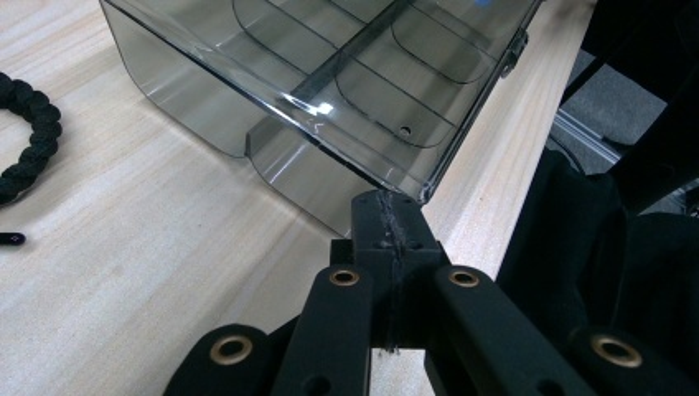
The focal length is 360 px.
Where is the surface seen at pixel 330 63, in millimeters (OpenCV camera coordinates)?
(-10, -71, 188)

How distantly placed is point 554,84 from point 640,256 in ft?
0.510

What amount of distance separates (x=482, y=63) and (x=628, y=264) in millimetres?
193

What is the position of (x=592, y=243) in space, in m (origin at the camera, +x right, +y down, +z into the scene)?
(0.190, 0.035, 0.278)

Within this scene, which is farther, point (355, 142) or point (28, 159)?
point (355, 142)

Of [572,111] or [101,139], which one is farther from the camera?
[572,111]

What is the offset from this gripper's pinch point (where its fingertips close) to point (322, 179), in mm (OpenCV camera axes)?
(-19, -14, 6)

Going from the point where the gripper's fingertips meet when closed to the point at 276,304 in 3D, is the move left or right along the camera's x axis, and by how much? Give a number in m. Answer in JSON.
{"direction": "left", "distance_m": 0.036}

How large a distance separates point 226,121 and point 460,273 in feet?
0.313

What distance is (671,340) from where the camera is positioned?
8.58 inches

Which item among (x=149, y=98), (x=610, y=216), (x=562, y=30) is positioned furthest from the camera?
(x=610, y=216)

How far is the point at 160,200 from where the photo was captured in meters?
0.134

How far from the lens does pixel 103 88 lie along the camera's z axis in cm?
14.8

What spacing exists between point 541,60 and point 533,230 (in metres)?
0.124

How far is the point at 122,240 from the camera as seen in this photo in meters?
0.124

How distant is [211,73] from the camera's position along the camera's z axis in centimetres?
11.1

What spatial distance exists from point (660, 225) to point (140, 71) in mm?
389

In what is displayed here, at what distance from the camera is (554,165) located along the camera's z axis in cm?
31.1

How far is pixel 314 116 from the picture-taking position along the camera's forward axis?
16.8cm

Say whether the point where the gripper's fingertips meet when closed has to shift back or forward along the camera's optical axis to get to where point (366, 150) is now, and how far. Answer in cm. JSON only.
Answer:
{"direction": "forward", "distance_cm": 5.4}

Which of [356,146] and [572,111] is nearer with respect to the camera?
[356,146]

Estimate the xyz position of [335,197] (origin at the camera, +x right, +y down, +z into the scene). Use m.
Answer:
(-0.005, 0.000, 0.126)

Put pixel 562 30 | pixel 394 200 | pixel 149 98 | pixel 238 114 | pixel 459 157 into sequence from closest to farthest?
1. pixel 394 200
2. pixel 238 114
3. pixel 149 98
4. pixel 459 157
5. pixel 562 30

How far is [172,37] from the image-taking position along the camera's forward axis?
0.370 feet

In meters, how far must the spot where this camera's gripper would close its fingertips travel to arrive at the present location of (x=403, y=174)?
0.057

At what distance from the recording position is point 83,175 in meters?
0.130

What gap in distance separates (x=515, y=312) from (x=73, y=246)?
13.4 centimetres
